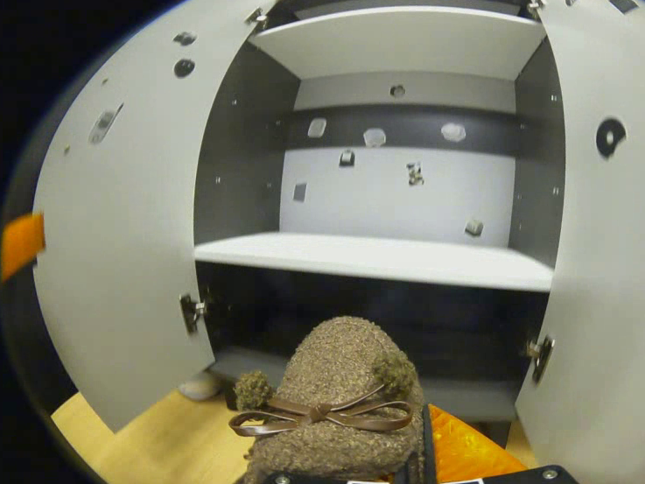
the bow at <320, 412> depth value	0.10 metres.
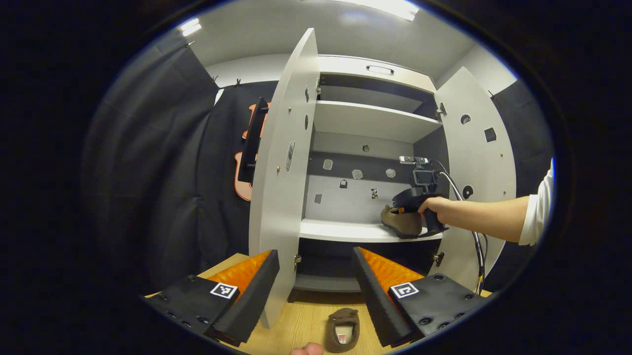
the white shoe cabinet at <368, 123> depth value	0.60 metres.
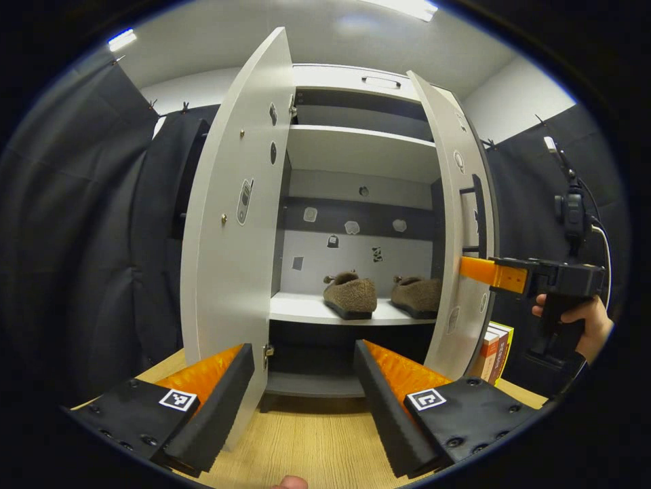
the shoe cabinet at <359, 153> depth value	0.57 metres.
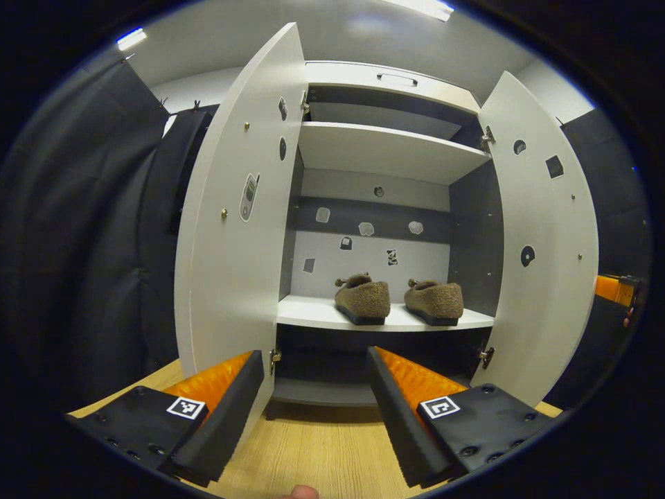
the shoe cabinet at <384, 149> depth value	0.53 metres.
